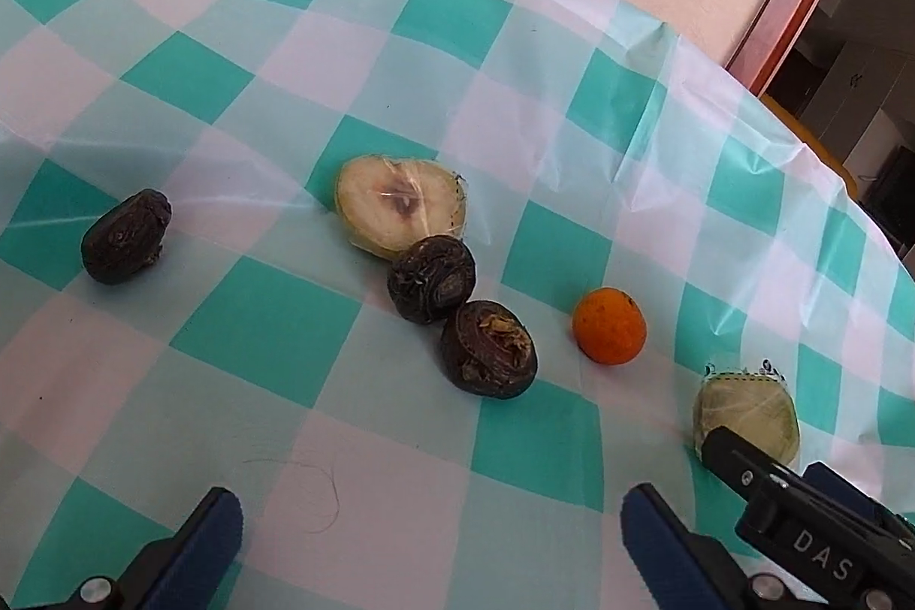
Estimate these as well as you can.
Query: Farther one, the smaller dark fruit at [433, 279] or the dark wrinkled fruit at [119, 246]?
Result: smaller dark fruit
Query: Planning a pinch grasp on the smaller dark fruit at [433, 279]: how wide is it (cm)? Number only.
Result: 3.8
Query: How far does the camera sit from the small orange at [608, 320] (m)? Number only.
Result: 0.210
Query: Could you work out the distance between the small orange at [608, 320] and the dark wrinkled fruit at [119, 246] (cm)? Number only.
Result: 21.0
